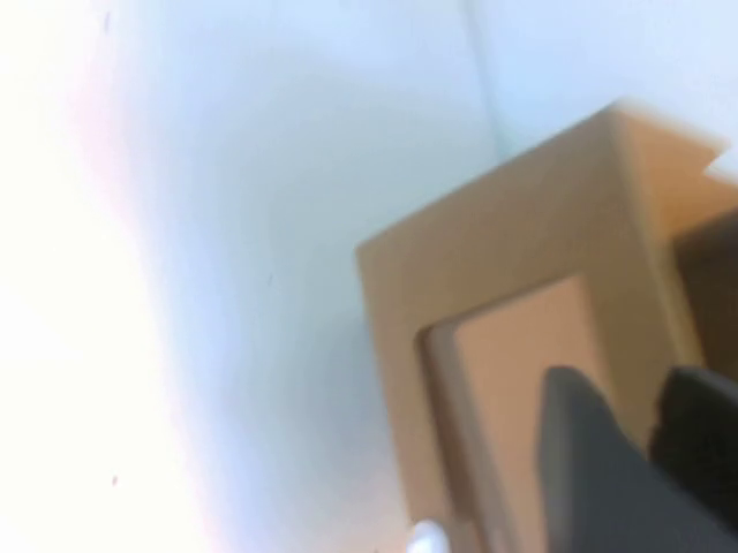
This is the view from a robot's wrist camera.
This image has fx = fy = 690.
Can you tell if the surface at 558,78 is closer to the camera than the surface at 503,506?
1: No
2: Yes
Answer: 1
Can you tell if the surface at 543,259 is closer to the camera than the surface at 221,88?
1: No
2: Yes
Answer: 2
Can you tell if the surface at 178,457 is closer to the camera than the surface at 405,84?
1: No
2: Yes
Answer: 2
